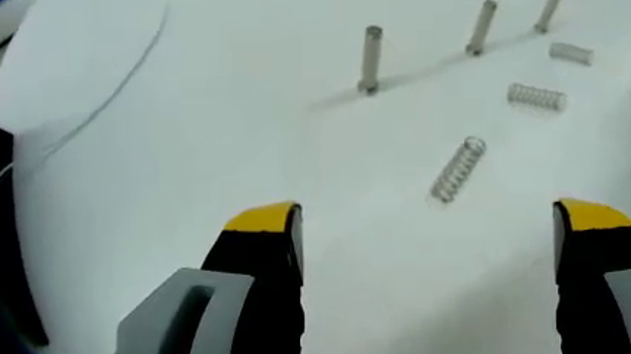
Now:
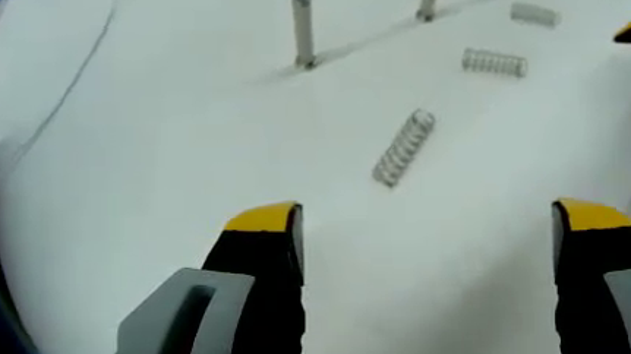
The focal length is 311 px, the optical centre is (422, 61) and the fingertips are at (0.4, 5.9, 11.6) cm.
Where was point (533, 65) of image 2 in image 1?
[571, 99]
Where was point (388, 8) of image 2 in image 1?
[441, 40]
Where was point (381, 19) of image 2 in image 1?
[435, 50]
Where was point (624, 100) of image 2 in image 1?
out of view
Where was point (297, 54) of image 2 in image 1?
[360, 79]
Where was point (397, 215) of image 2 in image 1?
[447, 231]
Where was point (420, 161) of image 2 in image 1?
[472, 182]
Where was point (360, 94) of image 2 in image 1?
[418, 120]
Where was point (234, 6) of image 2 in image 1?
[294, 29]
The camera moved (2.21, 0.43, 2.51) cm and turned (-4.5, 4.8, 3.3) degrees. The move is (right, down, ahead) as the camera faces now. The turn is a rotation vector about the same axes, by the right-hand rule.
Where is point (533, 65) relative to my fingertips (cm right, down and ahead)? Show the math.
Same point in image 1: (571, 99)
Lens distortion: too large to triangulate
Depth ~ 26.5 cm
Right of the camera ~ 9.9 cm
Down from the camera ~ 0.4 cm
Offset = (right, down, depth) - fingertips = (9.9, 0.4, 26.5) - (0.4, 5.9, 11.6) = (9.5, -5.5, 14.9) cm
Between the fingers? no
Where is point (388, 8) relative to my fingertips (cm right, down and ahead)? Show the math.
Same point in image 1: (441, 40)
Lens distortion: small
Corrected for the turn = (441, 40) rotated by (4.5, -4.8, -3.3) degrees = (413, 15)
Parallax in x = 413 - 388 = 25 px
Pixels from centre = 413 - 422 = -9 px
Depth = (focal length * move right - pixels from centre * move ahead) / parallax = (311 * 2.21 - (-9) * 2.51) / 25 = (687.31 - (-22.59)) / 25 = 709.9 / 25 = 28.4 cm
Right of the camera = (x - centre x) * depth / focal length = (388 - 422) * 28.4 / 311 = -3.1 cm
Down from the camera = (y - centre y) * depth / focal length = (8 - 61) * 28.4 / 311 = -4.8 cm
Offset = (right, down, depth) - fingertips = (-3.1, -4.8, 28.4) - (0.4, 5.9, 11.6) = (-3.5, -10.7, 16.8) cm
Between the fingers? no
